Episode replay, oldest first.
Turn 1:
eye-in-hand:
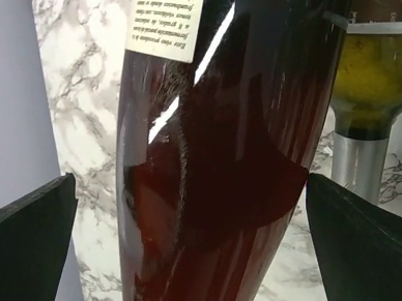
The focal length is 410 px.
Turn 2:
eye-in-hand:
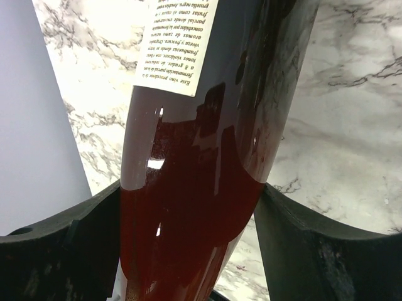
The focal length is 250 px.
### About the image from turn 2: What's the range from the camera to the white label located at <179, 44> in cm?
7.7

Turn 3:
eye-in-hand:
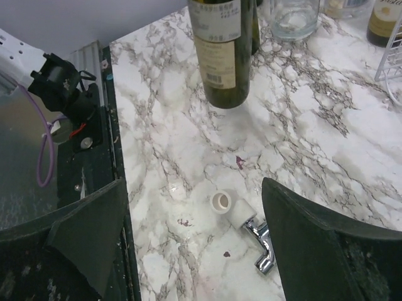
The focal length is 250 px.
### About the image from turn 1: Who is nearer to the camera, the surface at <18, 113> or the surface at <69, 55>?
surface at <69, 55>

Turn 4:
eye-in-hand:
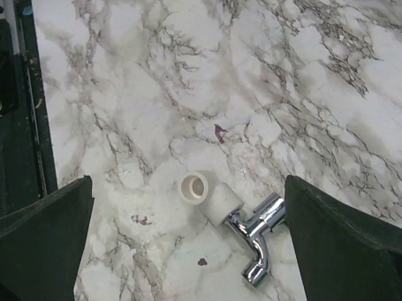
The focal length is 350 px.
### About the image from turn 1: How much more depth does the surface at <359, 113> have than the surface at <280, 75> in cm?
9.8

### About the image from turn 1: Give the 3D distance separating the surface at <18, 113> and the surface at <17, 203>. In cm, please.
57.1

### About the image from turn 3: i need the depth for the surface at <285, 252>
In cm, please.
10.4

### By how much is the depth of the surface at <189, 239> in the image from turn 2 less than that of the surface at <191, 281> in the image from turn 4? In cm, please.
25.2

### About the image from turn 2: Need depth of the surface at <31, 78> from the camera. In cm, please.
42.2

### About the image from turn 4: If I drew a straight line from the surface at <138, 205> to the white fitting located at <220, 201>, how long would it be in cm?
10.7

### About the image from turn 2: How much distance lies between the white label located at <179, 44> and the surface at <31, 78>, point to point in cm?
46.1

